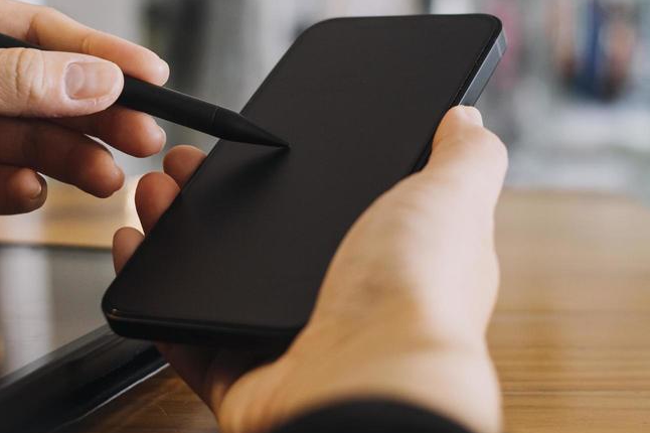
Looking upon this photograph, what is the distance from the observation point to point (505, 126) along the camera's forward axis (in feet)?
12.5

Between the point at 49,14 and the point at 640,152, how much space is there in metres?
3.48

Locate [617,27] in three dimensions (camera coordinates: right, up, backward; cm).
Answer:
(107, 69, -378)

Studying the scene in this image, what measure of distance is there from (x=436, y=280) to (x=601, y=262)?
0.44 metres

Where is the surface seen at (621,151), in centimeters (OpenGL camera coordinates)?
(109, 24, -386)

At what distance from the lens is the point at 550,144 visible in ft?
12.5

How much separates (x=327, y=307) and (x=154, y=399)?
0.11 m

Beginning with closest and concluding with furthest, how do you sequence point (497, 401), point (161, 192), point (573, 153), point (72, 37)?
point (497, 401) → point (161, 192) → point (72, 37) → point (573, 153)

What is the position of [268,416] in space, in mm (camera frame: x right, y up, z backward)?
(-18, -61, -320)

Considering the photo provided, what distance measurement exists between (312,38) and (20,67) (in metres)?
0.17

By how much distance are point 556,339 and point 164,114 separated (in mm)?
229

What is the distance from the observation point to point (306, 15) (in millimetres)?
3840

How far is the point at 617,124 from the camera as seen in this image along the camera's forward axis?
12.6ft

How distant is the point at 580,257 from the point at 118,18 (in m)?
3.51

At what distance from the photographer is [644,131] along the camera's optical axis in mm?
3854

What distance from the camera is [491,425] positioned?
27 centimetres

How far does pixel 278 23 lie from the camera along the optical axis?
3.84 m

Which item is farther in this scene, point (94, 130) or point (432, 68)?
point (94, 130)

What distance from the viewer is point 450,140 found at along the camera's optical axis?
0.42 metres

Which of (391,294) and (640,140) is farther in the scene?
(640,140)

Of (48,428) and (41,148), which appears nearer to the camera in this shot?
(48,428)

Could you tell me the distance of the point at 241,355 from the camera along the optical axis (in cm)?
39

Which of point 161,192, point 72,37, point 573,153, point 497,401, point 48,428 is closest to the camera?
point 497,401
